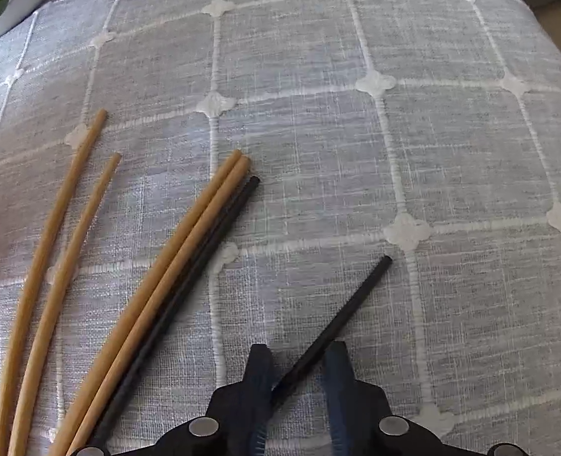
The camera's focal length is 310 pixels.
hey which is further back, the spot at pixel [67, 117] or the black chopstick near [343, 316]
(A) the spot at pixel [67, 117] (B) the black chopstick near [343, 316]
(A)
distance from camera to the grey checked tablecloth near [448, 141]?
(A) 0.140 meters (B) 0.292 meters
(A)
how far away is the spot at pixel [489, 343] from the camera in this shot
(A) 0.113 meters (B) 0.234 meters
(A)
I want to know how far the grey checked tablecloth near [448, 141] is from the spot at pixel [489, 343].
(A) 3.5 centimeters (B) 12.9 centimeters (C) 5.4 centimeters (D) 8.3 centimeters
(D)
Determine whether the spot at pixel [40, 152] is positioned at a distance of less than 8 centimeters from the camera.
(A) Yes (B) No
(B)
